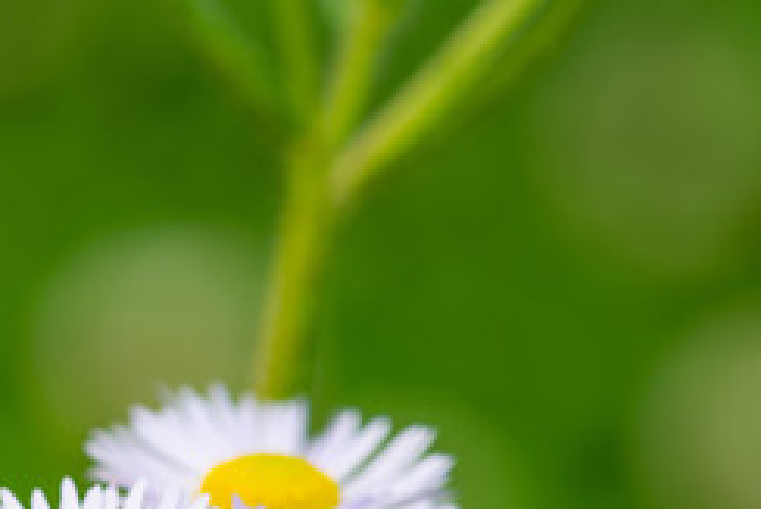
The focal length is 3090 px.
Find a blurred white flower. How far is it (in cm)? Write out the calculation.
Location: (285, 469)
Edges: (92, 435), (453, 501)
Span in the image = sqrt((453 - 92)^2 + (501 - 435)^2) = 367 px
Real span: about 2.0 cm
Depth = focal length * real span / span in the image = 3090 * 2.0 / 367 = 16.8 cm
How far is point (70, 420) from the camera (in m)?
0.402
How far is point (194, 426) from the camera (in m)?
0.174
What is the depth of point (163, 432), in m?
0.171
